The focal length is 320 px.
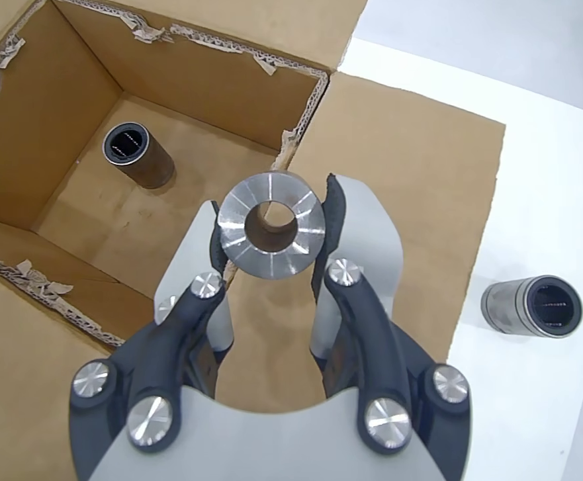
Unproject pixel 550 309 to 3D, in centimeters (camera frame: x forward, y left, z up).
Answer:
(27.3, -22.3, -6.0)

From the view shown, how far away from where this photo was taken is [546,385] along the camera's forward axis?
0.313 metres

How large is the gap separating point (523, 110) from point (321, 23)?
0.313m

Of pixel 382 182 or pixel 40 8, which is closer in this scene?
pixel 382 182

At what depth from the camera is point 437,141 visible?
0.195 meters

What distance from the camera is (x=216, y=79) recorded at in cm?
28.2

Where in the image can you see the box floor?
[136, 154]

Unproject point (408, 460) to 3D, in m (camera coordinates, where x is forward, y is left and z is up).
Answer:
(0.055, -0.019, -0.037)

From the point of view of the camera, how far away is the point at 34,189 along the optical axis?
0.346m

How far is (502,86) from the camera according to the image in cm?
38.3

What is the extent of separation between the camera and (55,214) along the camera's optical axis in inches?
14.42

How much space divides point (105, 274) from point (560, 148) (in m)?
0.548

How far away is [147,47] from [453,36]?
4.351ft

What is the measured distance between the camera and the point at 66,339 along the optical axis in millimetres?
182

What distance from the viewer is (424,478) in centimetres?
5.3

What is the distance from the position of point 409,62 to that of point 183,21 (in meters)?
0.302

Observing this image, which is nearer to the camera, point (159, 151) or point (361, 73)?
point (159, 151)

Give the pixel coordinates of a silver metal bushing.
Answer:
[270, 228]

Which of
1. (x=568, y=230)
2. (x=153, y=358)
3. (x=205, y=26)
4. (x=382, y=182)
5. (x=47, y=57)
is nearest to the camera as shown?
(x=153, y=358)
